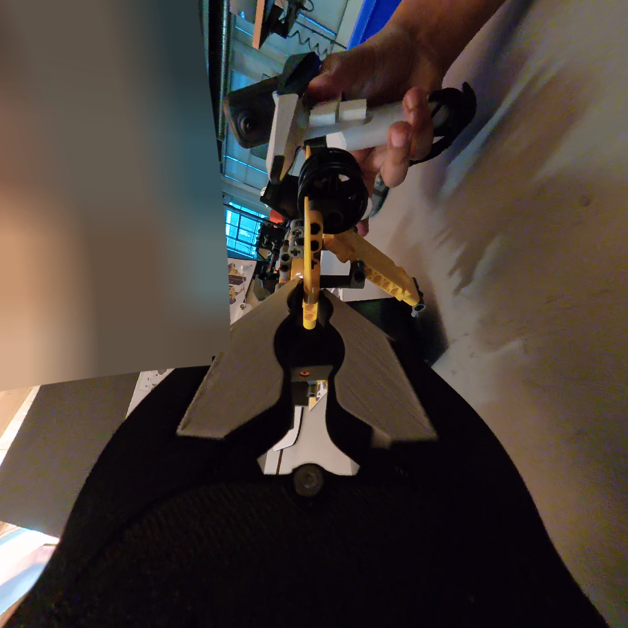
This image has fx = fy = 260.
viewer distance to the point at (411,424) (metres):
0.067
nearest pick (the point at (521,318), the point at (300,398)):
point at (521,318)
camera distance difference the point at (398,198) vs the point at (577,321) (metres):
0.211
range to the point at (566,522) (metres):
0.098
